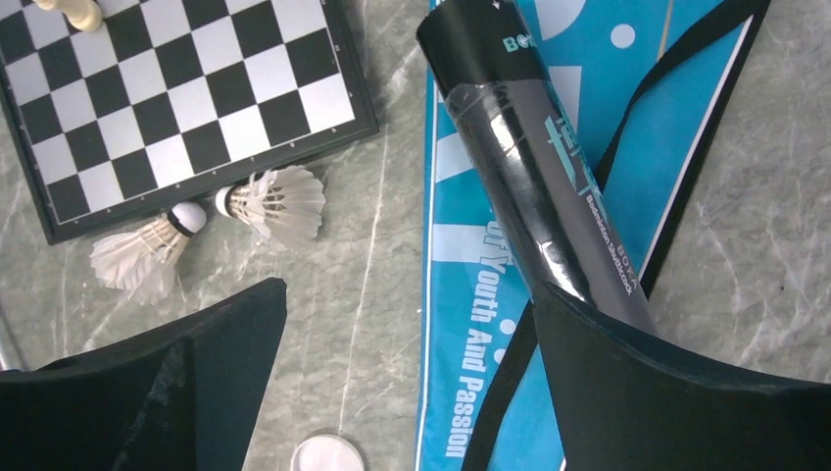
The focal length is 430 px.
Would the gripper still be short of the blue bag at 461,285 after advancing 5 cm in the direction it points? True or false?
True.
Ignoring left-right and up-down, how far ahead of the fingers along the gripper's axis is the chessboard at 187,109? A rough figure will do.
It's 21 cm.
Where in the image do you see a black tube, and how far from the camera (in cm)?
534,196, 25 cm
